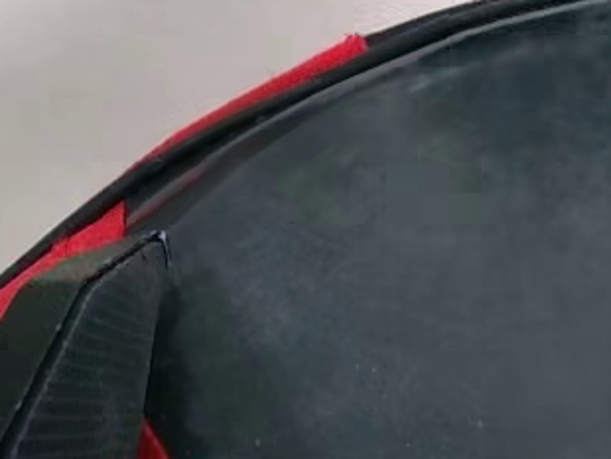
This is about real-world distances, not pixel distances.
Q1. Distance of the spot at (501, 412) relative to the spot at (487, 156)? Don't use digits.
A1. four centimetres

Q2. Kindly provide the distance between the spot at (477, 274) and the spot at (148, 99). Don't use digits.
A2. seven centimetres

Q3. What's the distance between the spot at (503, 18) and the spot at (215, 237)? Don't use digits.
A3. six centimetres

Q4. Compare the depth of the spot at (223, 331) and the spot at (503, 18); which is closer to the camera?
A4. the spot at (223, 331)

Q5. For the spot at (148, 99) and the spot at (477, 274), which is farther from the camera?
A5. the spot at (148, 99)

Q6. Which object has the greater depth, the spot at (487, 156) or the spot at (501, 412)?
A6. the spot at (487, 156)

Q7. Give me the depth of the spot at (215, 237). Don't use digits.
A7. eleven centimetres

